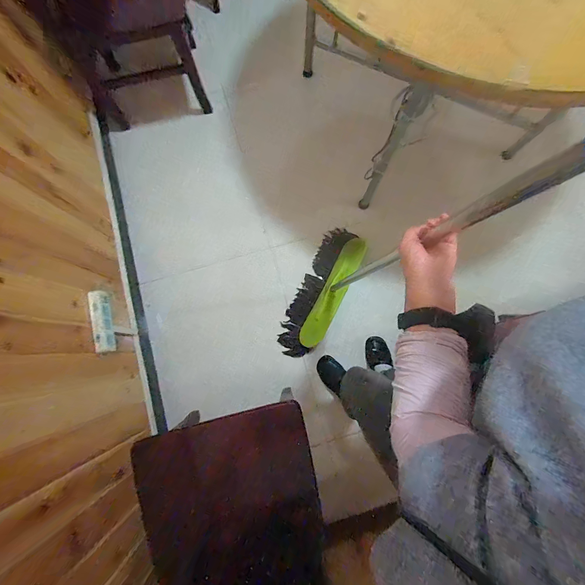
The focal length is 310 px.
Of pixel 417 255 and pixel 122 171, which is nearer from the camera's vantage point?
pixel 417 255

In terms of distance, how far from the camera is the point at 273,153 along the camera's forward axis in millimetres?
1519

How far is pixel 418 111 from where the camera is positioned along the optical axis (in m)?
0.836

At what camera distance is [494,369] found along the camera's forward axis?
229mm

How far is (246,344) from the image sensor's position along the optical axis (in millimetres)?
1212

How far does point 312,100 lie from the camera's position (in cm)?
153.8

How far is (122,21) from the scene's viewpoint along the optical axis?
4.011 ft

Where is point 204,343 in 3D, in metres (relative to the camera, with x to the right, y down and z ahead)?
(-0.339, 0.199, 1.189)

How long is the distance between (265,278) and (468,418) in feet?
3.288

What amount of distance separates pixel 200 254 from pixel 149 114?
2.207 feet

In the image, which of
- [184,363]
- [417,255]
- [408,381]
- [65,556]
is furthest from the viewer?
[184,363]

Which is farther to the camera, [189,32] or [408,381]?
[189,32]

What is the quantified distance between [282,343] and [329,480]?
1.632 ft

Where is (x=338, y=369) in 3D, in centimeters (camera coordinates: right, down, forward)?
(17.9, 30.2, 120.0)

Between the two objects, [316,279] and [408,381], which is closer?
[408,381]

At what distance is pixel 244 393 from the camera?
1164mm

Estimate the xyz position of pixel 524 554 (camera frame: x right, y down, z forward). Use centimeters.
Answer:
(9.0, 10.1, 11.8)

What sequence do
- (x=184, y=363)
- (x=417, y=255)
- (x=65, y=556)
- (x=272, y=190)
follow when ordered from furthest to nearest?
(x=272, y=190) → (x=184, y=363) → (x=65, y=556) → (x=417, y=255)

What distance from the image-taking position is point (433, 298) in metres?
0.393

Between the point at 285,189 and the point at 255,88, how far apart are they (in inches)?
19.37

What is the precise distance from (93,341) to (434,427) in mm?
890

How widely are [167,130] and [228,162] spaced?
298mm

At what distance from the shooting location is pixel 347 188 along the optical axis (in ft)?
4.931
